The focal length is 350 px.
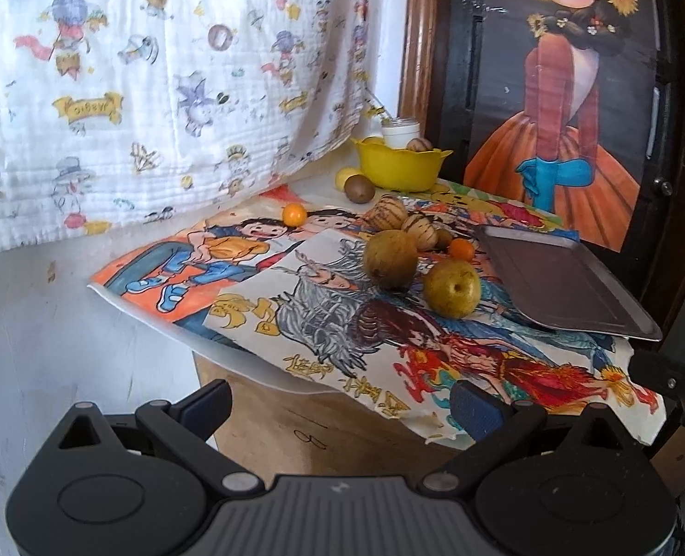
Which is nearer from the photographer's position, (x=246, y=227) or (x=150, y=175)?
(x=150, y=175)

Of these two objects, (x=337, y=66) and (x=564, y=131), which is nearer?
(x=337, y=66)

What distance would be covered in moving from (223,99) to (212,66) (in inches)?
1.78

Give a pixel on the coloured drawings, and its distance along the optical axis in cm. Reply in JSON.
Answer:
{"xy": [320, 311], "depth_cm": 26.9}

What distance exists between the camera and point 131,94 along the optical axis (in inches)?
9.63

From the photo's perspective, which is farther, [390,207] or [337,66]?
[337,66]

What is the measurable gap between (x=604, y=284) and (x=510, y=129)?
27.50 inches

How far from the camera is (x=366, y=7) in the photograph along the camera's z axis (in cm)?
62.3

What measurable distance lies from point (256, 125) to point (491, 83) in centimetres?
81.5

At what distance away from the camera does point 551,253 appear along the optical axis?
18.47 inches

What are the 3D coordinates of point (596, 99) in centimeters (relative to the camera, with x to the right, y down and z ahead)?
(76.8, -55.9, 71.8)

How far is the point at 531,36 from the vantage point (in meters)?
0.721

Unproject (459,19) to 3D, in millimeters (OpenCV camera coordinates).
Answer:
(358, -811, 790)

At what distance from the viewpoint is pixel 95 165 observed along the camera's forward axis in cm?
24.0

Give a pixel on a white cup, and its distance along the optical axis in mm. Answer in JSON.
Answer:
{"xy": [400, 133], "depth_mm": 650}

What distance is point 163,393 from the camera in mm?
421

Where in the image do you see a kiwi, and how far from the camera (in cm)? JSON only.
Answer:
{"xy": [359, 188], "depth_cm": 58.9}

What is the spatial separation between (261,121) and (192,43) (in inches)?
6.04

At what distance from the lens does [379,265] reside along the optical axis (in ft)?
1.000

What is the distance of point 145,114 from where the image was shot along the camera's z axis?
26.7 centimetres
